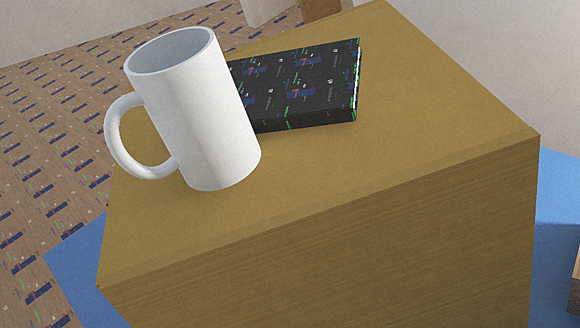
### how much further is the book at [299, 86] than the surface at [222, 223] from the cam
I need it in cm. Leave out the unit.
8.7

### Give me the difference in range between the surface at [542, 278] and the surface at [380, 115], the first being farther. I need it in cm. Leave out the unit.
19.1

### Which is farther from the spot the photo was taken from, the mug at [187, 111] or the surface at [578, 126]?
surface at [578, 126]

